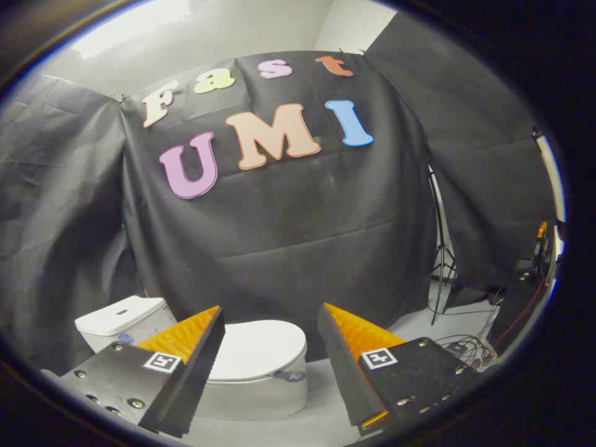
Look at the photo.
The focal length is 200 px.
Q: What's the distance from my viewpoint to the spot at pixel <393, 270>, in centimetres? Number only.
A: 85.9
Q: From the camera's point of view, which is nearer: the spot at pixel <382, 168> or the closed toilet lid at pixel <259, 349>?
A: closed toilet lid at pixel <259, 349>
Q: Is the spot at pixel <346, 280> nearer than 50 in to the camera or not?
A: yes
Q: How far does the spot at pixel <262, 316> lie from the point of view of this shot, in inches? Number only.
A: 32.6
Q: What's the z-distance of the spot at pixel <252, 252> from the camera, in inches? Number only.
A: 33.0
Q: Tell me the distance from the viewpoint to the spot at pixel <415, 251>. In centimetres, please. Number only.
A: 91.1
